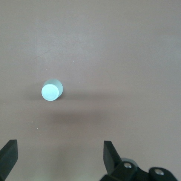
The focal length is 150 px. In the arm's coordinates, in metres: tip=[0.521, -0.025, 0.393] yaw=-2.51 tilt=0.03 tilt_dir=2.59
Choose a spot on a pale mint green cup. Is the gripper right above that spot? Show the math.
Pale mint green cup: pixel (51, 91)
Spot straight below the gripper: (66, 92)
Error right in the image ≈ -0.048 m
Error up in the image ≈ 0.018 m
Image right, in the arm's axes = (cos(yaw), sin(yaw)) = (cos(-2.51), sin(-2.51)) = (-0.807, -0.590)
Image up, in the arm's axes = (-sin(yaw), cos(yaw)) = (0.590, -0.807)
Move = error right × image right + error up × image up = -0.048 × (-0.807, -0.590) + 0.018 × (0.590, -0.807) = (0.049, 0.014) m
Goal = tip + move = (0.521, -0.025) + (0.049, 0.014) = (0.570, -0.011) m
Distance to move = √(0.049² + 0.014²) = 0.051 m
Lined up (within 0.02 m)? 0.051 ≥ 0.02, so no
